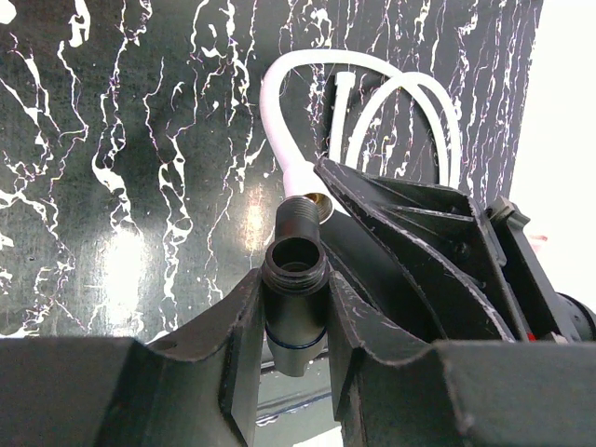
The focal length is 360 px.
Say which is nearer to the lens: the surface at (x=29, y=279) or the surface at (x=376, y=420).

Of the surface at (x=29, y=279) and the surface at (x=376, y=420), the one in front from the camera's view is the surface at (x=376, y=420).

How much farther than the surface at (x=400, y=275) is the surface at (x=144, y=309) from the camera?

The front-to-back separation from the surface at (x=400, y=275) back to the surface at (x=144, y=309) is 17.3 centimeters.

Please compare the surface at (x=368, y=320) and the surface at (x=435, y=167) and say which is nearer to the camera.

Between the surface at (x=368, y=320) and the surface at (x=435, y=167), the lens is nearest to the surface at (x=368, y=320).

Tell me the distance from the viewpoint to the surface at (x=57, y=25).

The distance from the camera to the surface at (x=57, y=25) comes out to 27.1 centimeters.

Could you work out the distance between the surface at (x=376, y=420) and the surface at (x=29, y=279)?

Going straight from the surface at (x=376, y=420) to the surface at (x=29, y=279) covers 31.9 centimeters.

